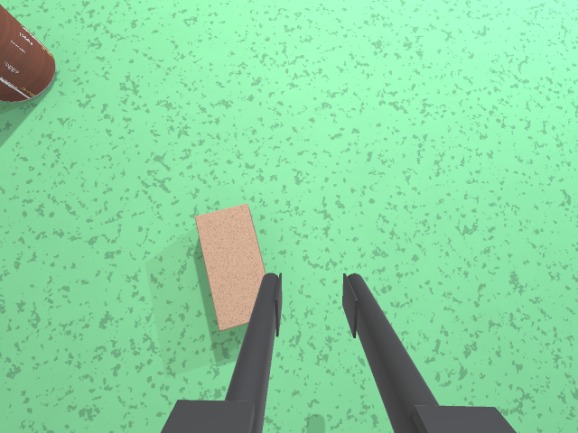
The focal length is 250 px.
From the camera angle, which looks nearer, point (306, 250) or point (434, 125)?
point (306, 250)

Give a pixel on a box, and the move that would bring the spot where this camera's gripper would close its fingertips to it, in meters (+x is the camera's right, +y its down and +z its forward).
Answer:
[231,262], offset (-0.064, -0.006, 0.057)

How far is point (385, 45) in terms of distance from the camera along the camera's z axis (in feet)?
0.992

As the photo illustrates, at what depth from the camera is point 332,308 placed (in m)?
0.244

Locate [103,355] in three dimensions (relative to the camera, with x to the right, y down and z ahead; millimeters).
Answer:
(-166, 125, 224)

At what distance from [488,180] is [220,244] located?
0.294m

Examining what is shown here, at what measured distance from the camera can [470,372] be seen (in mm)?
242

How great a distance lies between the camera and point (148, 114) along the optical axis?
26.7 cm

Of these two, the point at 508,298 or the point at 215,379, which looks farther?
the point at 508,298

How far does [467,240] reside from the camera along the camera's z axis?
0.871ft

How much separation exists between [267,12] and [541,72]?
344mm

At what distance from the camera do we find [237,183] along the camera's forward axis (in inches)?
10.24

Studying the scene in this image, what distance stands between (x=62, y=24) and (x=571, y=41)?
615 mm

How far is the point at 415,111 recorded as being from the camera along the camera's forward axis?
11.38 inches

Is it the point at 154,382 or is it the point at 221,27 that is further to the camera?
the point at 221,27

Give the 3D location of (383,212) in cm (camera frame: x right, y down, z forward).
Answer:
(10.0, -0.4, 26.5)

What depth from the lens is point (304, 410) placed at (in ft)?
0.744

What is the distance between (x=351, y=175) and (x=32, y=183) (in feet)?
1.054
